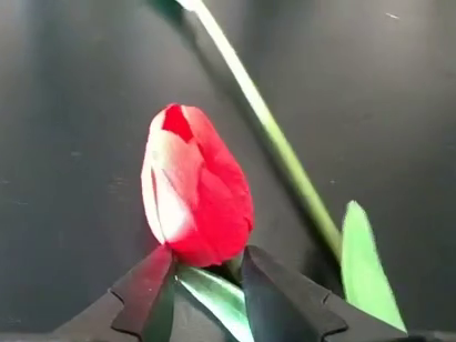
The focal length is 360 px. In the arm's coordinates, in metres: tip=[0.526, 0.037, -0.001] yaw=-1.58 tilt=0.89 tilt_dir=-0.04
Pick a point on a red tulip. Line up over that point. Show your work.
Red tulip: at (198, 205)
Spot straight below the gripper: (213, 265)
Gap right in the image ≈ -0.005 m
Gap up in the image ≈ 0.011 m
Image right, in the arm's axes = (cos(yaw), sin(yaw)) = (cos(-1.58), sin(-1.58)) = (-0.009, -1.000)
Image up, in the arm's axes = (-sin(yaw), cos(yaw)) = (1.000, -0.009)
Move = gap right × image right + gap up × image up = -0.005 × (-0.009, -1.000) + 0.011 × (1.000, -0.009) = (0.011, 0.005) m
Target = tip + move = (0.526, 0.037) + (0.011, 0.005) = (0.537, 0.042) m
Distance to move = √(0.011² + 0.005²) = 0.012 m
Lined up before the move (within 0.02 m)? 0.012 < 0.02, so yes
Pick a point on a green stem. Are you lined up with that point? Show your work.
Green stem: at (302, 187)
Spot straight below the gripper: (213, 265)
Gap right in the image ≈ 0.033 m
Gap up in the image ≈ 0.029 m
Image right, in the arm's axes = (cos(yaw), sin(yaw)) = (cos(-1.58), sin(-1.58)) = (-0.009, -1.000)
Image up, in the arm's axes = (-sin(yaw), cos(yaw)) = (1.000, -0.009)
Move = gap right × image right + gap up × image up = 0.033 × (-0.009, -1.000) + 0.029 × (1.000, -0.009) = (0.029, -0.033) m
Target = tip + move = (0.526, 0.037) + (0.029, -0.033) = (0.555, 0.004) m
Distance to move = √(0.029² + (-0.033)²) = 0.044 m
Lined up (within 0.02 m)? 0.044 ≥ 0.02, so no
